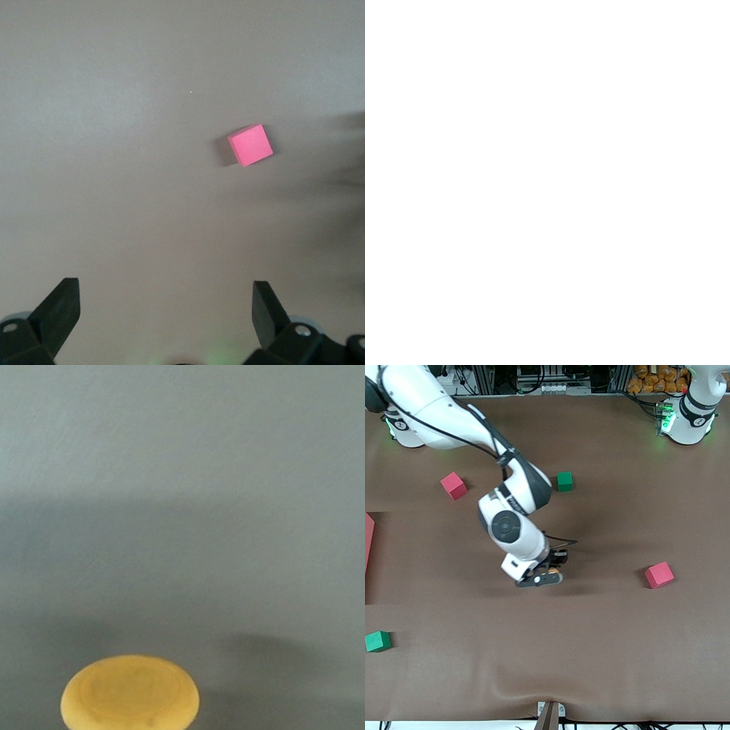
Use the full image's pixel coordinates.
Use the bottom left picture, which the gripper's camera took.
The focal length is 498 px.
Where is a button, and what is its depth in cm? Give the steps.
Pixel: (131, 707)
Opposite edges: (60, 703), (199, 703)
Size in the image = 199 - 60 = 139 px
Real size: about 4.0 cm
Depth = focal length * real size / size in the image = 498 * 4.0 / 139 = 14.3 cm
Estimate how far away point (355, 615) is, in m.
0.20
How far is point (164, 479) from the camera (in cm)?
20.5
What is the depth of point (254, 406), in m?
0.19
